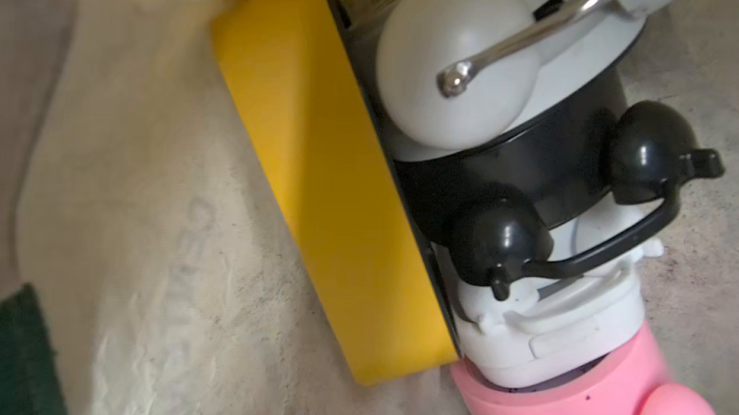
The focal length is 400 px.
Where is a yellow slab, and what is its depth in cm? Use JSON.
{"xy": [277, 45], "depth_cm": 13.0}
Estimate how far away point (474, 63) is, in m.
0.112
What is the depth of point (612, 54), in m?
0.133
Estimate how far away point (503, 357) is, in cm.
18.5
